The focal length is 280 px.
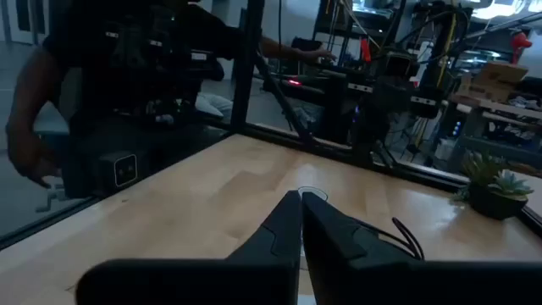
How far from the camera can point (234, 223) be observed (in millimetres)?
389

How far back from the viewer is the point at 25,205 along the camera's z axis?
0.354m

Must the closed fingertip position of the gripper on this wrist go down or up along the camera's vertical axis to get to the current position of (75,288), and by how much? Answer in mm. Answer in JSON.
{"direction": "down", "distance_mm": 106}

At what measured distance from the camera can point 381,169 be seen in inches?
27.85

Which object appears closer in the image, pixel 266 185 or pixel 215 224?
pixel 215 224

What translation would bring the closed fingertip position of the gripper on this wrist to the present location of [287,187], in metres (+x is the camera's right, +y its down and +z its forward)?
(0.019, 0.045, 0.411)

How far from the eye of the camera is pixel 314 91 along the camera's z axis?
118.5cm

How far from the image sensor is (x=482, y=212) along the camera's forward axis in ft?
1.887

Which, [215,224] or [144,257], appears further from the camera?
[215,224]

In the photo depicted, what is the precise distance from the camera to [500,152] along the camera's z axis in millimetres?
2147

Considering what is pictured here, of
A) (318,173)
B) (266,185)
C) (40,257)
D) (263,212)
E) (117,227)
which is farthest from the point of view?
(318,173)

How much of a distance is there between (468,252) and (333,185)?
0.250 meters

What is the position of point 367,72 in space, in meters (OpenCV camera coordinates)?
(0.207, -0.177, 0.596)

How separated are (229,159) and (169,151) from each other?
4.82 inches

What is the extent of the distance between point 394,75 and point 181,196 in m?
0.462

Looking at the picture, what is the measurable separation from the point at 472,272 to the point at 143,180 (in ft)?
1.559

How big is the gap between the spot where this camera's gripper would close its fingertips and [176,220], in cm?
30.3

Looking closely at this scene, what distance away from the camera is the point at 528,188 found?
54.6 centimetres

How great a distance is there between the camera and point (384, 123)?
0.682 metres

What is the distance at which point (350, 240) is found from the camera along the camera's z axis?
0.067 meters

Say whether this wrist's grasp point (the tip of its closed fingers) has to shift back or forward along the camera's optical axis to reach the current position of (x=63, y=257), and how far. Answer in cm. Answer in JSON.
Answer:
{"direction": "forward", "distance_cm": 16.8}

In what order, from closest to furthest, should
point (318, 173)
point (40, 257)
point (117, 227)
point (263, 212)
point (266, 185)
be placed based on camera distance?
1. point (40, 257)
2. point (117, 227)
3. point (263, 212)
4. point (266, 185)
5. point (318, 173)

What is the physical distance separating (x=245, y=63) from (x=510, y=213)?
0.678 metres

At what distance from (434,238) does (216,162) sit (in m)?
0.417

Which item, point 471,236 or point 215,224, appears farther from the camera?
point 471,236

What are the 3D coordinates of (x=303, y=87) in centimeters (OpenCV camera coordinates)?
(13.7, -28.4, 118.6)

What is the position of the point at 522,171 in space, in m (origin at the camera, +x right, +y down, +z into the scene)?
(1.981, 0.139, 2.152)
